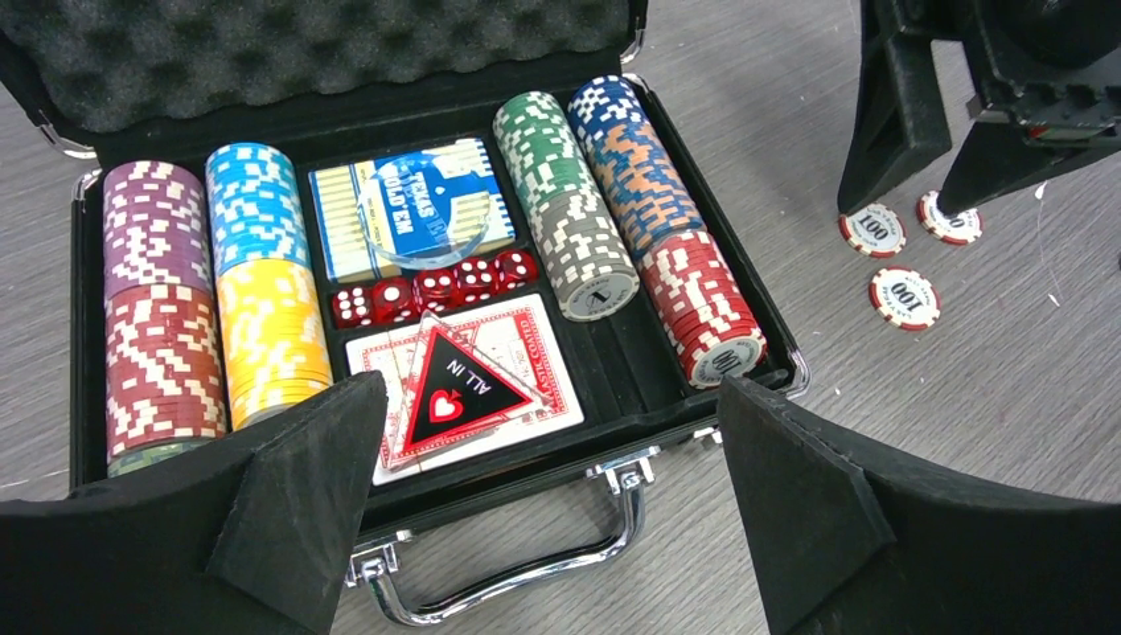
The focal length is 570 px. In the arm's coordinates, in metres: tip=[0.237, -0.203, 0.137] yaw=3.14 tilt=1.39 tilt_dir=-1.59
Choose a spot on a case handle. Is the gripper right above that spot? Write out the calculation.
Case handle: at (376, 565)
Spot straight below the gripper: (531, 475)
Offset right in the picture ≈ -0.056 m
Offset up in the picture ≈ -0.033 m
Picture right, in the arm's axes = (cos(yaw), sin(yaw)) = (cos(3.14), sin(3.14)) = (-1.000, 0.002)
Picture up, in the arm's axes = (-sin(yaw), cos(yaw)) = (-0.002, -1.000)
Move = offset right * picture right + offset up * picture up = -0.056 * (-1.000, 0.002) + (-0.033) * (-0.002, -1.000) = (0.056, 0.033) m
New position = tip + move = (0.237, -0.203) + (0.056, 0.033) = (0.293, -0.170) m
Distance to move = sqrt(0.056^2 + 0.033^2) = 0.065 m
Lined up (within 0.02 m)? 0.065 >= 0.02, so no
